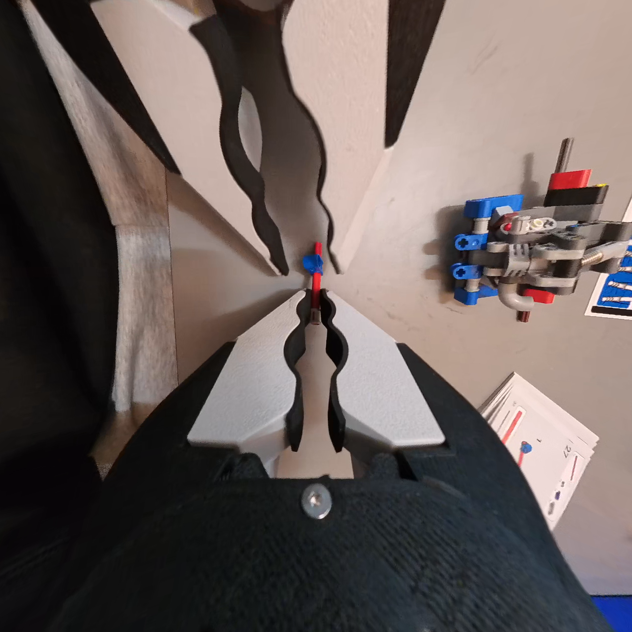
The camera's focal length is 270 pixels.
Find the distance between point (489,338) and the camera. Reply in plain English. I'd estimate 7.2in.
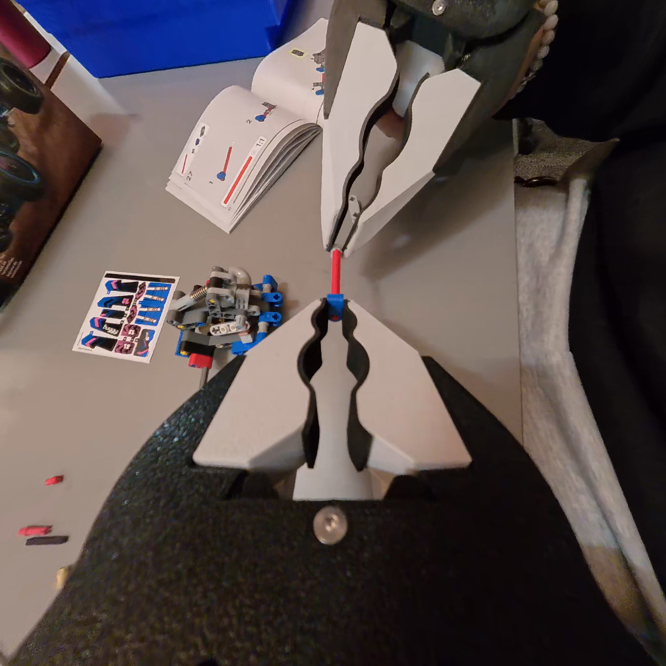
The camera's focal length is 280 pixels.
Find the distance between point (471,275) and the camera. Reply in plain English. I'd estimate 7.8in.
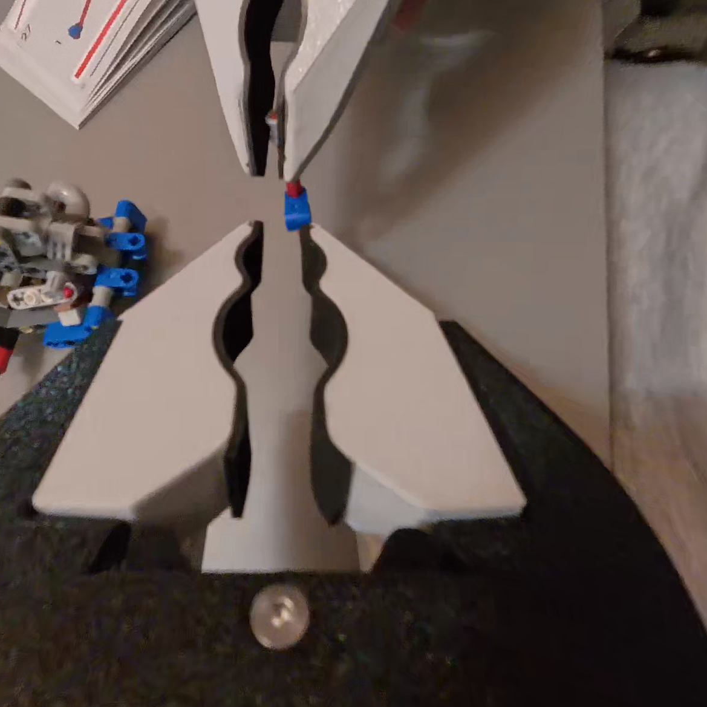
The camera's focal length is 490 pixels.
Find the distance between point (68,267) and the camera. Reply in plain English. I'd estimate 6.1in.
